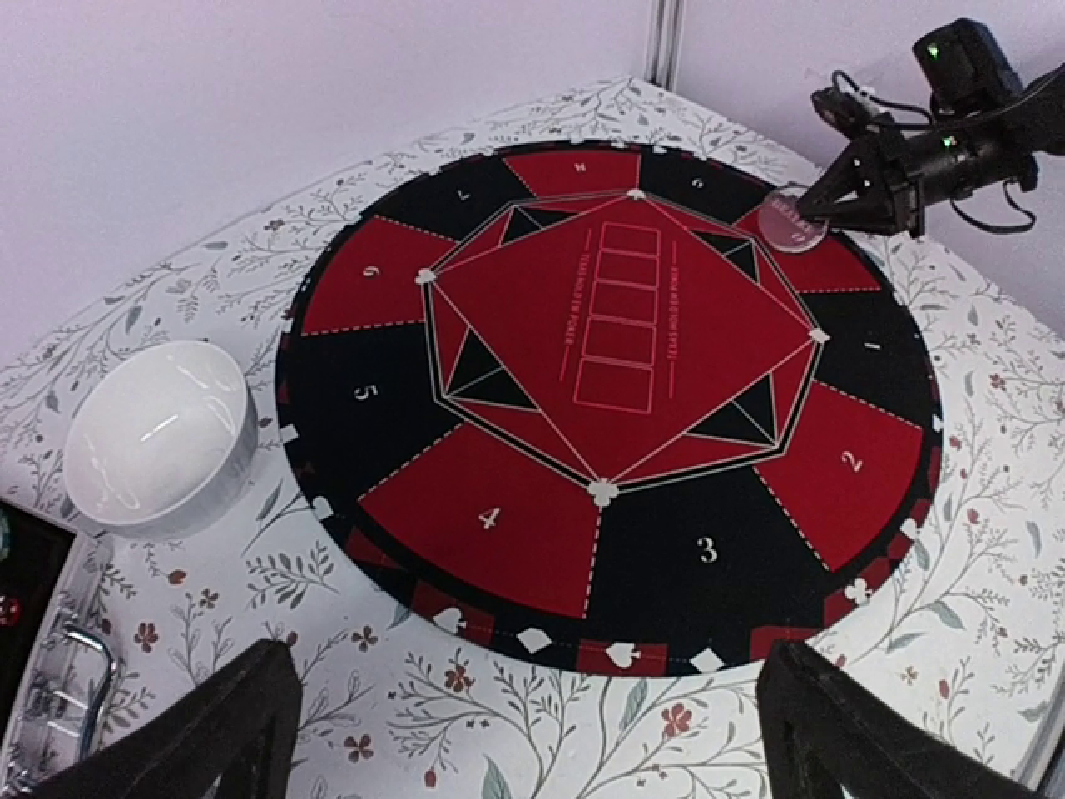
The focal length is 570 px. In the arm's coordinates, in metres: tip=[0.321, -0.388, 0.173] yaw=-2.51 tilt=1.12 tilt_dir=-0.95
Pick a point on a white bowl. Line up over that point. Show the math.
White bowl: pixel (163, 436)
Where the gripper would land: (522, 738)
Gap right in the image ≈ -0.211 m
Gap up in the image ≈ 0.138 m
Image right, in the arm's axes = (cos(yaw), sin(yaw)) = (cos(-2.51), sin(-2.51)) = (-0.807, -0.590)
Image up, in the arm's axes = (-sin(yaw), cos(yaw)) = (0.590, -0.807)
Move = gap right * image right + gap up * image up = -0.211 * (-0.807, -0.590) + 0.138 * (0.590, -0.807) = (0.252, 0.013) m
New position = tip + move = (0.321, -0.388) + (0.252, 0.013) = (0.573, -0.375) m
Distance to move = sqrt(0.252^2 + 0.013^2) = 0.252 m
Lined up already (within 0.02 m)? 0.252 >= 0.02, so no
